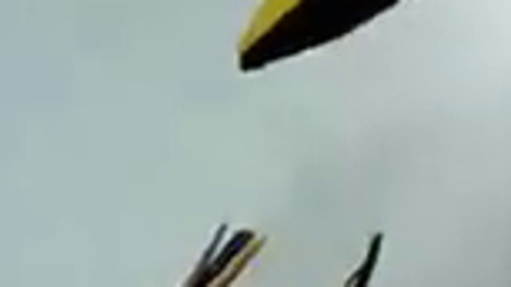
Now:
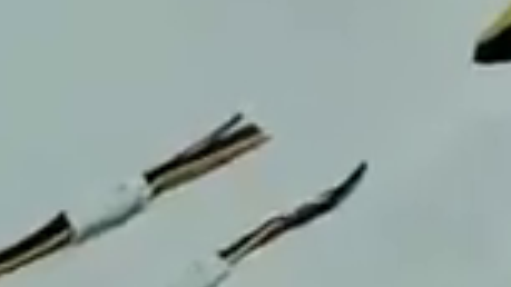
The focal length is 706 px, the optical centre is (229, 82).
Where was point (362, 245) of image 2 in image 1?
out of view
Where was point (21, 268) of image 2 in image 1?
out of view
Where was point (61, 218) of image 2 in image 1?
out of view
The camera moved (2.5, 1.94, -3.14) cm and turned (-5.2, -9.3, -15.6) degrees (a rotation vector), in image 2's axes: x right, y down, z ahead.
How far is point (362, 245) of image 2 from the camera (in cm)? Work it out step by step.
Same point in image 1: out of view, so can't triangulate
Estimated depth ~ 25.1 cm
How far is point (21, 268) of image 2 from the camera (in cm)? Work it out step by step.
Same point in image 1: out of view, so can't triangulate
Estimated depth ~ 22.4 cm
